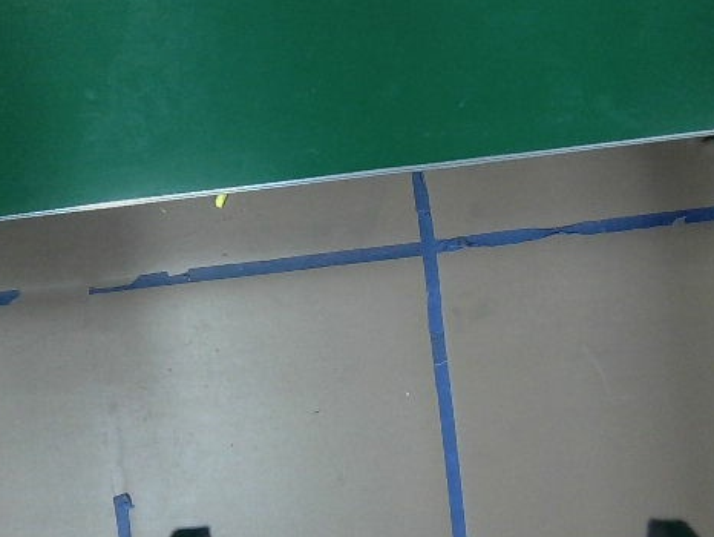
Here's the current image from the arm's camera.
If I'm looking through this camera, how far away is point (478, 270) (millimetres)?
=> 512 mm
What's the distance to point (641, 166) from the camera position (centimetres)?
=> 50.4 cm
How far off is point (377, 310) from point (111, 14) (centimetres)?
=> 26.2 cm
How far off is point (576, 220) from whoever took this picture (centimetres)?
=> 50.8 cm
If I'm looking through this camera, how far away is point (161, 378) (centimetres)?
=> 52.7 cm
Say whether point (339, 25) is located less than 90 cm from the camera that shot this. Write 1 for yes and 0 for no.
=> 1
